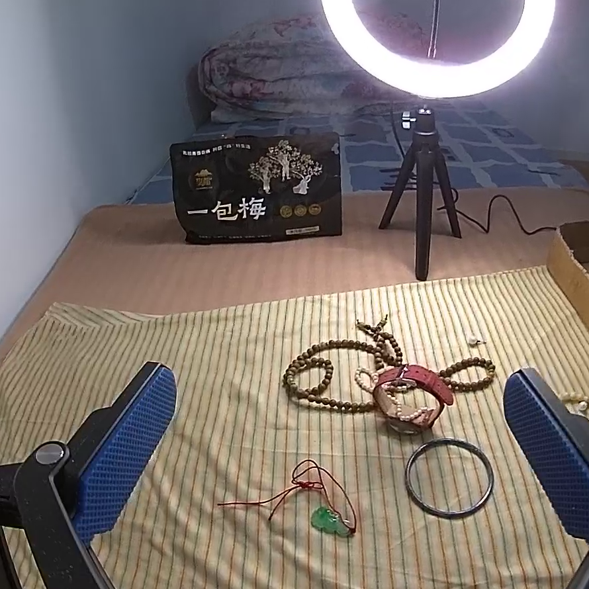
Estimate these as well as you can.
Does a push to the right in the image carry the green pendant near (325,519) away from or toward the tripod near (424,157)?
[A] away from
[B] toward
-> B
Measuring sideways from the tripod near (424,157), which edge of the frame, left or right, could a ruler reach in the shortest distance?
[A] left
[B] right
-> B
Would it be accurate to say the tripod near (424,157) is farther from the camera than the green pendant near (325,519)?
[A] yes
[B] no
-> A
